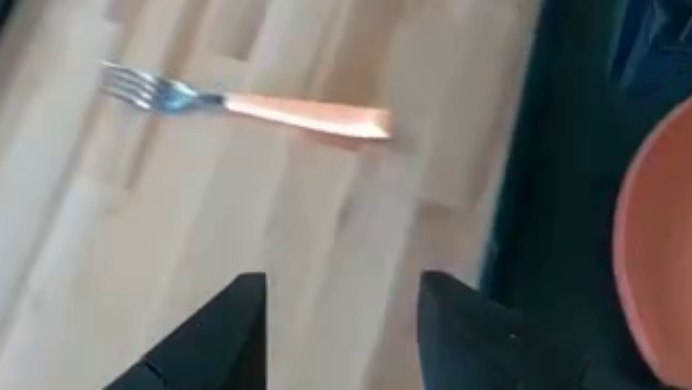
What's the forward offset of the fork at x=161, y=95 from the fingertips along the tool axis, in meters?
0.380 m
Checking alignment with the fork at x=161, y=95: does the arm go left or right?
Left
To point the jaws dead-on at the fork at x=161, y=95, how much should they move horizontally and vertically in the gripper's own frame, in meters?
Left: 0.099 m and down: 0.051 m
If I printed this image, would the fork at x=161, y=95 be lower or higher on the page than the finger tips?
Higher
